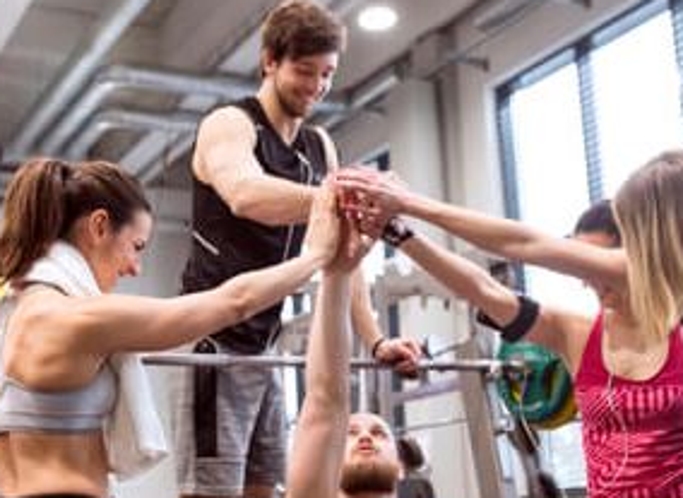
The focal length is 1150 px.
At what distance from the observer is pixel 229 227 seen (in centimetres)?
264

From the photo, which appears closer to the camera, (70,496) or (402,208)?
(70,496)

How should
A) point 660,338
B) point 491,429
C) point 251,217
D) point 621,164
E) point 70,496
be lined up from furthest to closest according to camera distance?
1. point 621,164
2. point 491,429
3. point 251,217
4. point 660,338
5. point 70,496

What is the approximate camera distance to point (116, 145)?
37.4ft

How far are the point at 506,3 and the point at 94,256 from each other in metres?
6.29

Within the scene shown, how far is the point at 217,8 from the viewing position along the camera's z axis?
8.63m

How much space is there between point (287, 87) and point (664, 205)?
979 mm

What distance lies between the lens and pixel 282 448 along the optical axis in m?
2.72

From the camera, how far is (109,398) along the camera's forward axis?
69.8 inches

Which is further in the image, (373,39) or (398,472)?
(373,39)

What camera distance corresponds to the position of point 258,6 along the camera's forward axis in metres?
8.24

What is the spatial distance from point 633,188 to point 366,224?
19.8 inches

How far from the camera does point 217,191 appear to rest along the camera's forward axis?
2599 millimetres

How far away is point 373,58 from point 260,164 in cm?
677

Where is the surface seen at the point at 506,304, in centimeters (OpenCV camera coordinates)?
(35, 12, 246)

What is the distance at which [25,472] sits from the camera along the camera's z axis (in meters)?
1.70

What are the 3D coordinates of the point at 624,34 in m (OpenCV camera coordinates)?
(1.82, -1.37, 7.67)

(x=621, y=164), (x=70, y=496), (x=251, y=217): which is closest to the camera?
(x=70, y=496)

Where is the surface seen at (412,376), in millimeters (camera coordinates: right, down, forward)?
(161, 291, 2622)

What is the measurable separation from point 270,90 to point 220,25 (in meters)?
6.17

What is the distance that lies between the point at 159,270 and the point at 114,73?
4.15 meters

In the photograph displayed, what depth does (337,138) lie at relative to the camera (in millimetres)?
10398
